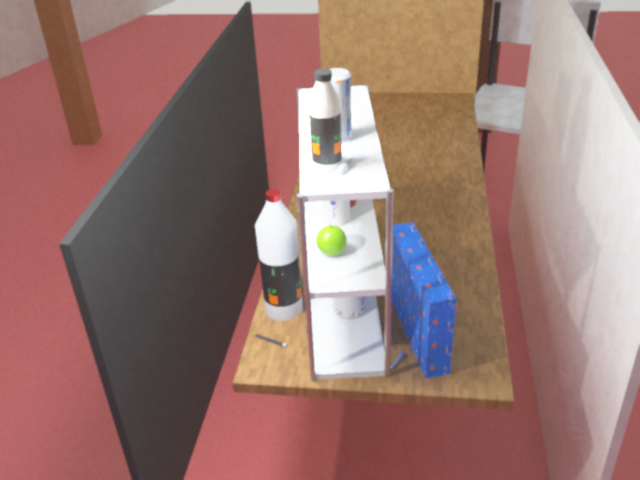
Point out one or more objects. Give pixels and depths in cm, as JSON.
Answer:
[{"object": "bottle", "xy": [325, 124], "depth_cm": 118.7}]

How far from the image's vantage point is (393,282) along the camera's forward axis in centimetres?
157.5

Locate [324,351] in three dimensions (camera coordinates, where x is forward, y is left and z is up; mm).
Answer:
(1470, -10, -236)

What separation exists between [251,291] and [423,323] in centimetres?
138.7

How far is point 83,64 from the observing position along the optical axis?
3.649 m

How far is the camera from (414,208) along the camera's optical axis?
6.418 ft

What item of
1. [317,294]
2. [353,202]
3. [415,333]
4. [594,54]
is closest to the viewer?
[317,294]

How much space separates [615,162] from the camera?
4.619 ft

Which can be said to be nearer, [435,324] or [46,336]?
[435,324]

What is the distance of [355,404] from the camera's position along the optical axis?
7.138 ft

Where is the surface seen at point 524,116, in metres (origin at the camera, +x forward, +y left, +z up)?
(2.612, -0.769, 0.464)

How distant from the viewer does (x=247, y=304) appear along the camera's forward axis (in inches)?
102.72

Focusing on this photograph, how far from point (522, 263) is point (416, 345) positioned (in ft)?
4.000

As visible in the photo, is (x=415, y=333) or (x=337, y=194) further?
(x=415, y=333)

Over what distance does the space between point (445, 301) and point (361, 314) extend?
0.951 feet

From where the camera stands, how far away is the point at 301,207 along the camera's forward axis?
1.186 m

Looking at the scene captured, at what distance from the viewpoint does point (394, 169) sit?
2150 mm

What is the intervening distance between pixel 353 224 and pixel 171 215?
55.0cm
